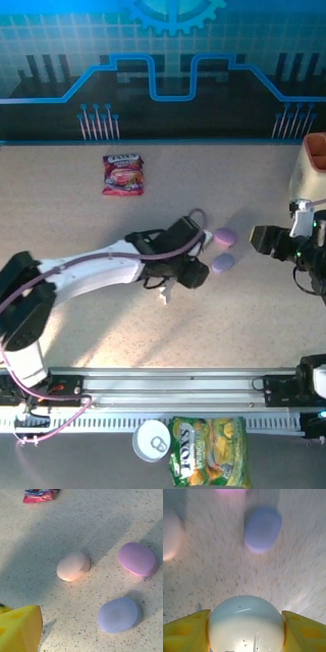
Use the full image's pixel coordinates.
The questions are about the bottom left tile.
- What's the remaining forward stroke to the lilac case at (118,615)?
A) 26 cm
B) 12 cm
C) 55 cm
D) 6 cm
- B) 12 cm
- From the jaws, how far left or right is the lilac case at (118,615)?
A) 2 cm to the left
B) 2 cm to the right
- B) 2 cm to the right
